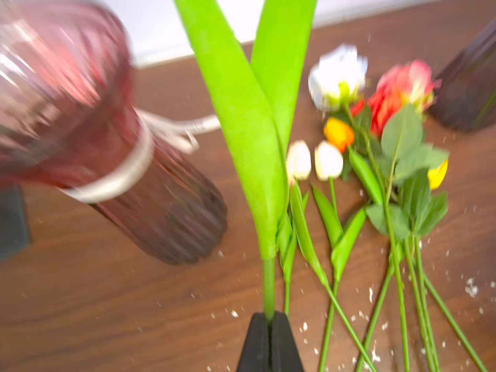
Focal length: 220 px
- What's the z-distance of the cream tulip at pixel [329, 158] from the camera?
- 30.0 centimeters, roughly.
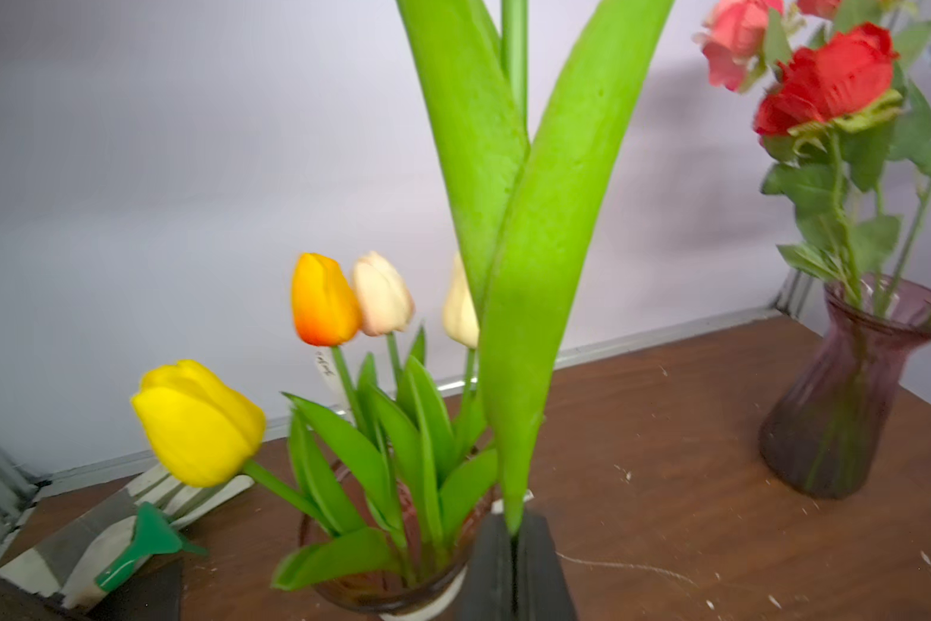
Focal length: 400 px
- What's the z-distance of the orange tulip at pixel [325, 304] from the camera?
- 19.5 centimeters, roughly.
